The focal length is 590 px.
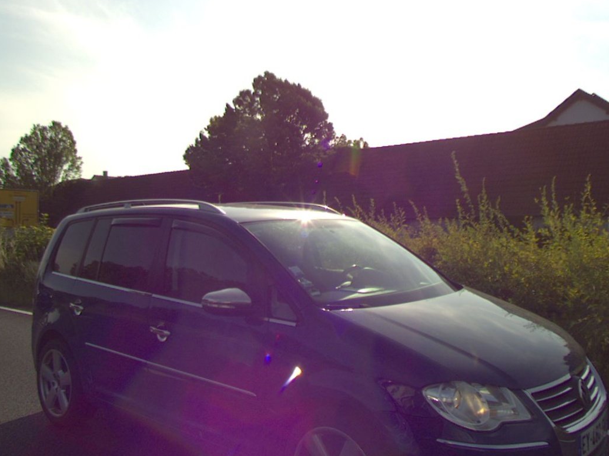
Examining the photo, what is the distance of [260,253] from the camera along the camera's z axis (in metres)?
5.14

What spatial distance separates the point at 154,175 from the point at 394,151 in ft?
74.7

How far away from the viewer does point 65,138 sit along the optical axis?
54.2 metres

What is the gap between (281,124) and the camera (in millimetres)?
32375

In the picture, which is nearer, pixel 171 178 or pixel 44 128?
pixel 171 178

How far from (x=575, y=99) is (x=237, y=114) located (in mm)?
22593

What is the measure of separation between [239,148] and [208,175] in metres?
2.29

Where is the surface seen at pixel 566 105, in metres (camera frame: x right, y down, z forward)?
(17.52, -7.98, 39.27)

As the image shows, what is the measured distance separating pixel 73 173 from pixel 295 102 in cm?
3046

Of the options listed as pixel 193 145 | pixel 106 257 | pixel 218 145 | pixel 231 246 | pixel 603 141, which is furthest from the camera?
pixel 193 145

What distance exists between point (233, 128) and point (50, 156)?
2696 cm

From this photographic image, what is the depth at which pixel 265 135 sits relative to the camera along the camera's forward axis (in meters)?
33.2

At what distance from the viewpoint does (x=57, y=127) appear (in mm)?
54230

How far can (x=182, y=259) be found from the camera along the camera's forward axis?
562 cm

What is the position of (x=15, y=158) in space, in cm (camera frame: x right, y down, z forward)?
(-2546, -598, 5126)

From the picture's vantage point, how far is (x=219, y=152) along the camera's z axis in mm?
32856

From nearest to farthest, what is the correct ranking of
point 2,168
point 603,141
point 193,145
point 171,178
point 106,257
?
point 106,257 < point 603,141 < point 193,145 < point 171,178 < point 2,168

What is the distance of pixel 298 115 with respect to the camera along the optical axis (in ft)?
107

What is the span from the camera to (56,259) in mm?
5095

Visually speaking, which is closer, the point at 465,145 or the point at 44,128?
the point at 465,145

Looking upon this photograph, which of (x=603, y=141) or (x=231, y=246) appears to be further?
(x=603, y=141)

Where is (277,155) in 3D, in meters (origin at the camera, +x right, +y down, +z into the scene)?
(-1.44, -3.76, 31.21)

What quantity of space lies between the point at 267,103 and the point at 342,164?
215 inches
